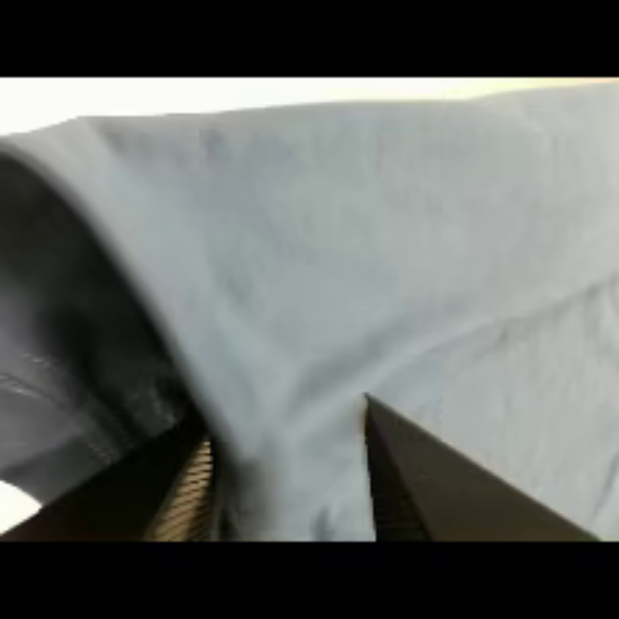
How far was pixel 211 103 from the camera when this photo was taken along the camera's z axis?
0.184 meters
